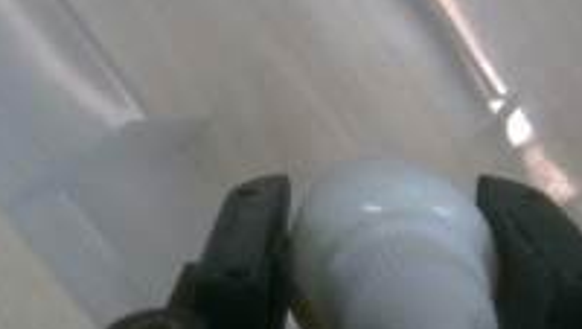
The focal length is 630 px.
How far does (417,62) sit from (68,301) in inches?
5.60

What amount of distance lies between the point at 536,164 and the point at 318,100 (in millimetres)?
75

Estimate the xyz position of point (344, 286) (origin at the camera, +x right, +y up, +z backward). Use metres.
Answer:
(0.007, -0.015, -0.079)

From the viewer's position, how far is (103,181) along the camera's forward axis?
0.21 m

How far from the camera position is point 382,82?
205 mm

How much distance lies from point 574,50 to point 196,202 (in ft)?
0.44

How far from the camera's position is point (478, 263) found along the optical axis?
8.0 cm

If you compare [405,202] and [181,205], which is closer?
[405,202]

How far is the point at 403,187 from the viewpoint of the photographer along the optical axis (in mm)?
88

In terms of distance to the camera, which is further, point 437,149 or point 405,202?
point 437,149

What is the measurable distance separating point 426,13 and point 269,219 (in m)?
0.13

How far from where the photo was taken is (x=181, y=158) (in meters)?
0.21

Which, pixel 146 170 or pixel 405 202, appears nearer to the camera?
pixel 405 202

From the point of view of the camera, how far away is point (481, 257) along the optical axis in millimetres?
88

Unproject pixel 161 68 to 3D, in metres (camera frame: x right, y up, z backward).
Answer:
(-0.041, 0.031, -0.207)

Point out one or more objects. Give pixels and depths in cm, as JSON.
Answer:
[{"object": "white bottle", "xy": [394, 269], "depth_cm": 7.6}]

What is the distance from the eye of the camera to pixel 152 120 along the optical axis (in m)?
0.21

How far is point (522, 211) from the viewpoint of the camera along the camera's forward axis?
9.1 centimetres
